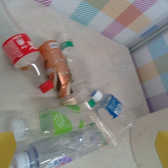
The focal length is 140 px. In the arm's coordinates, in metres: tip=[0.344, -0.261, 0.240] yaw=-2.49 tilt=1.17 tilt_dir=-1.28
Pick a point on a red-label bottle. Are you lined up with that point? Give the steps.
Red-label bottle: at (21, 50)
Where the gripper would land, going straight down: (1, 162)
Offset right in the image ≈ -0.035 m (as if seen from straight overhead; perspective puts the point's pixel right of the landing spot)
Offset up in the image ≈ 0.189 m
Image right, in the arm's axes = (cos(yaw), sin(yaw)) = (cos(-2.49), sin(-2.49)) = (-0.795, -0.606)
Image up, in the arm's axes = (-sin(yaw), cos(yaw)) = (0.606, -0.795)
Move = offset right × image right + offset up × image up = -0.035 × (-0.795, -0.606) + 0.189 × (0.606, -0.795) = (0.142, -0.129) m
Goal = tip + move = (0.344, -0.261) + (0.142, -0.129) = (0.486, -0.390) m
Length of the move = √(0.142² + (-0.129)²) = 0.192 m
Lined up (within 0.02 m)? 0.192 ≥ 0.02, so no
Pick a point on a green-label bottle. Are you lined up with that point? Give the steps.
Green-label bottle: at (54, 123)
Where the gripper would land, going straight down: (1, 162)
Offset right in the image ≈ 0.059 m
Offset up in the image ≈ 0.063 m
Image right, in the arm's axes = (cos(yaw), sin(yaw)) = (cos(-2.49), sin(-2.49)) = (-0.795, -0.606)
Image up, in the arm's axes = (-sin(yaw), cos(yaw)) = (0.606, -0.795)
Move = offset right × image right + offset up × image up = 0.059 × (-0.795, -0.606) + 0.063 × (0.606, -0.795) = (-0.009, -0.086) m
Goal = tip + move = (0.344, -0.261) + (-0.009, -0.086) = (0.335, -0.347) m
Length of the move = √((-0.009)² + (-0.086)²) = 0.086 m
Lined up (within 0.02 m)? 0.086 ≥ 0.02, so no
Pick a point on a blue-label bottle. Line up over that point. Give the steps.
Blue-label bottle: at (113, 106)
Where the gripper would land, going straight down: (1, 162)
Offset right in the image ≈ 0.226 m
Offset up in the image ≈ 0.142 m
Image right, in the arm's axes = (cos(yaw), sin(yaw)) = (cos(-2.49), sin(-2.49)) = (-0.795, -0.606)
Image up, in the arm's axes = (-sin(yaw), cos(yaw)) = (0.606, -0.795)
Move = offset right × image right + offset up × image up = 0.226 × (-0.795, -0.606) + 0.142 × (0.606, -0.795) = (-0.094, -0.250) m
Goal = tip + move = (0.344, -0.261) + (-0.094, -0.250) = (0.250, -0.511) m
Length of the move = √((-0.094)² + (-0.250)²) = 0.267 m
Lined up to begin with (within 0.02 m)? 0.267 ≥ 0.02, so no
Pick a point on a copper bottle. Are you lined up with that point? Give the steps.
Copper bottle: at (54, 66)
Where the gripper would land, going straight down: (1, 162)
Offset right in the image ≈ 0.043 m
Offset up in the image ≈ 0.193 m
Image right, in the arm's axes = (cos(yaw), sin(yaw)) = (cos(-2.49), sin(-2.49)) = (-0.795, -0.606)
Image up, in the arm's axes = (-sin(yaw), cos(yaw)) = (0.606, -0.795)
Move = offset right × image right + offset up × image up = 0.043 × (-0.795, -0.606) + 0.193 × (0.606, -0.795) = (0.083, -0.179) m
Goal = tip + move = (0.344, -0.261) + (0.083, -0.179) = (0.427, -0.440) m
Length of the move = √(0.083² + (-0.179)²) = 0.197 m
Lined up (within 0.02 m)? 0.197 ≥ 0.02, so no
